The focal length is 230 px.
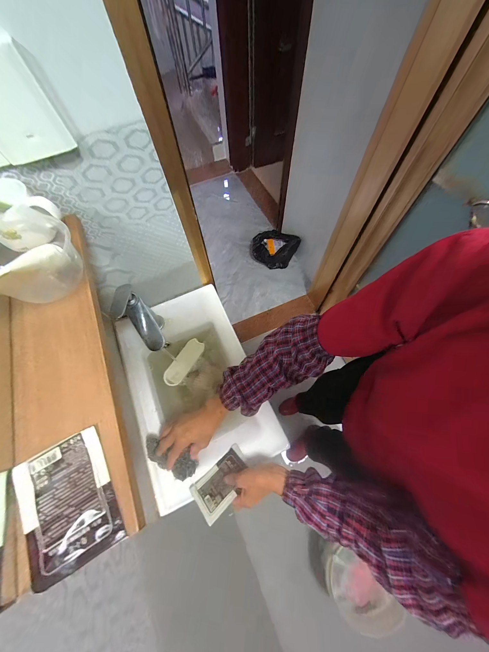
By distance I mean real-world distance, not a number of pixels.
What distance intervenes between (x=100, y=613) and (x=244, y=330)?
4.103ft

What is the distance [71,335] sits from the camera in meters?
0.290

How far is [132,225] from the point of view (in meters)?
0.448

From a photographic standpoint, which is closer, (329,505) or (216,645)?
(329,505)

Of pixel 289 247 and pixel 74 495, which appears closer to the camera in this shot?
pixel 74 495

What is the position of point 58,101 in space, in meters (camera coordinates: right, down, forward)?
(-0.225, -0.271, 0.276)

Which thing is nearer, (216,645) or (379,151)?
(379,151)

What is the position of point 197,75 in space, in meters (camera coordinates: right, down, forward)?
(-0.415, -2.192, 2.000)

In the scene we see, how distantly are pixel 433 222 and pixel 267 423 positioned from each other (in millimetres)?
747

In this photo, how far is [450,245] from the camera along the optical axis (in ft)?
0.620

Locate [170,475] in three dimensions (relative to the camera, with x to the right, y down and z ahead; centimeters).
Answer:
(-16.0, 32.4, 49.6)

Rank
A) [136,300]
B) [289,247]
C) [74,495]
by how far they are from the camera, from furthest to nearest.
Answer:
[289,247] → [136,300] → [74,495]

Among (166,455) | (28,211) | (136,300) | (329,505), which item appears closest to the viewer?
(28,211)

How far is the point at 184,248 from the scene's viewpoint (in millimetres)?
551

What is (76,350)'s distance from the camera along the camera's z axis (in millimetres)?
282

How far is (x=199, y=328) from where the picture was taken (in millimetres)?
670

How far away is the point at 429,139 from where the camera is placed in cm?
51.2

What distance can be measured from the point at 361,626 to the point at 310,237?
1698 mm

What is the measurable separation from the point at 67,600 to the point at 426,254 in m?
0.497

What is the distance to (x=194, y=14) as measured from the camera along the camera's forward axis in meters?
1.743

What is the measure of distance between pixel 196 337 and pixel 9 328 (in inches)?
16.15

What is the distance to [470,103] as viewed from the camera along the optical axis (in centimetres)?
44.8

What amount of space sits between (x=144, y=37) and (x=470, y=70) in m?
0.568
